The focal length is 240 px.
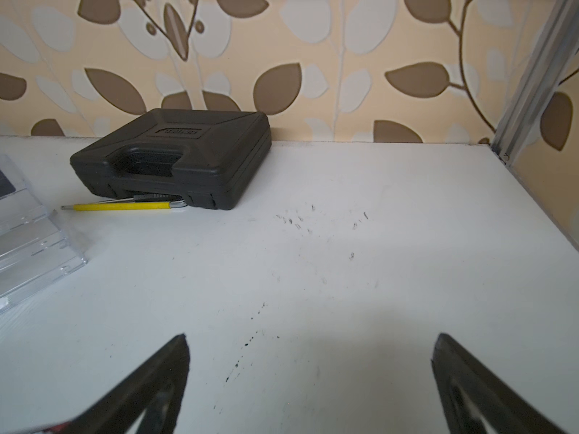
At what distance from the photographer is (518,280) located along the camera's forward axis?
23.0 centimetres

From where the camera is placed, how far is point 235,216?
1.108 feet

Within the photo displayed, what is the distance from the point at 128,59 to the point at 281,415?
1.881ft

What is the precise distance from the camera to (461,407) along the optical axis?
0.078m

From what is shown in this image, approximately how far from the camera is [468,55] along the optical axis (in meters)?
0.372

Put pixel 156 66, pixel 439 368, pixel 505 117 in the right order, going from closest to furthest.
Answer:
pixel 439 368 < pixel 505 117 < pixel 156 66

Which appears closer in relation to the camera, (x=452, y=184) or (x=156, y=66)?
(x=452, y=184)

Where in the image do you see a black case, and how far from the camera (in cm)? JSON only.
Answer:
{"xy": [179, 154], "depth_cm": 34.5}

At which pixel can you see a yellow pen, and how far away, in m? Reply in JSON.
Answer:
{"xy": [123, 207], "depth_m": 0.360}

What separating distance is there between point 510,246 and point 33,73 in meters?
0.851

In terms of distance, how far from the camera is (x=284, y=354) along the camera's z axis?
20.5 centimetres

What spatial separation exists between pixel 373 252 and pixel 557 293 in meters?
0.173

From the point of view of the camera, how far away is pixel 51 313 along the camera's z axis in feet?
0.848

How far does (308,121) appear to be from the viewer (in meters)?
0.477

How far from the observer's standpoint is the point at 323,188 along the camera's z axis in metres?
0.369

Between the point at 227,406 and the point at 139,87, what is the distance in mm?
538

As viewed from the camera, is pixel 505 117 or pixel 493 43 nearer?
pixel 493 43

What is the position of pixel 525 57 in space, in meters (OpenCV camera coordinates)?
(0.372, -0.235, 0.352)

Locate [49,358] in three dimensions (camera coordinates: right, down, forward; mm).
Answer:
(-204, 113, 226)
